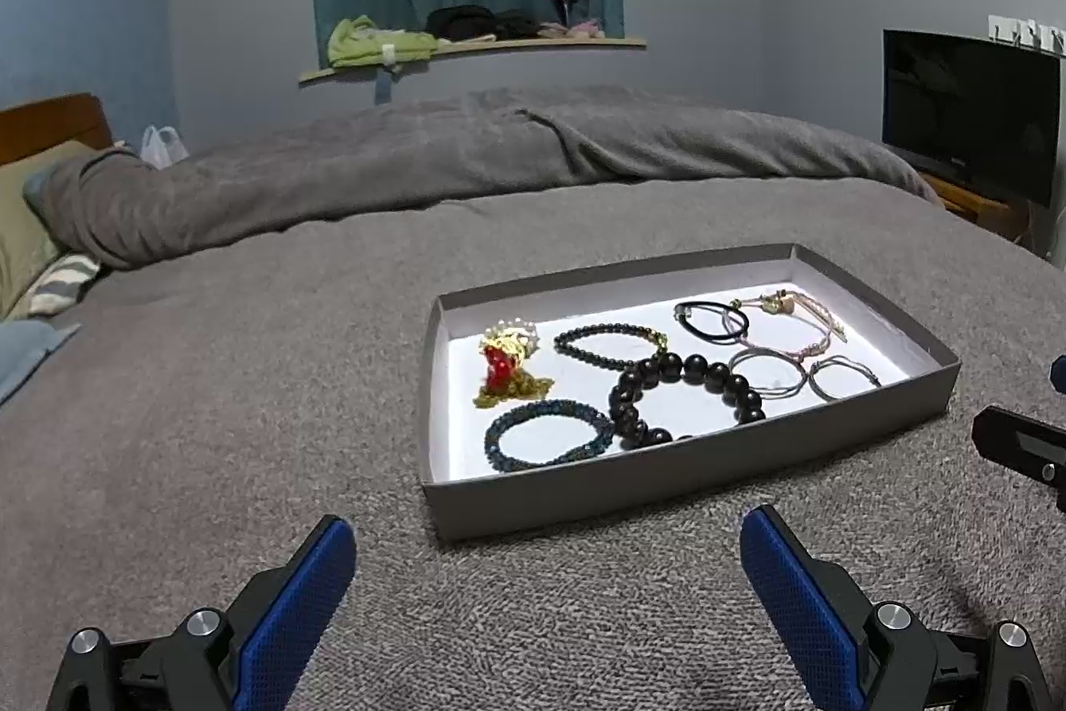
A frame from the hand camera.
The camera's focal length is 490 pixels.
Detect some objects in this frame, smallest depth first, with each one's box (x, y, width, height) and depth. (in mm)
- gray shallow box: [418, 244, 541, 296], 186 mm
- black bead bracelet: [484, 400, 131, 73], 235 mm
- black bead bracelet: [609, 353, 157, 95], 252 mm
- red and gold trinket: [474, 318, 79, 90], 298 mm
- black hair tie: [674, 301, 76, 43], 324 mm
- gray blanket: [34, 87, 904, 181], 699 mm

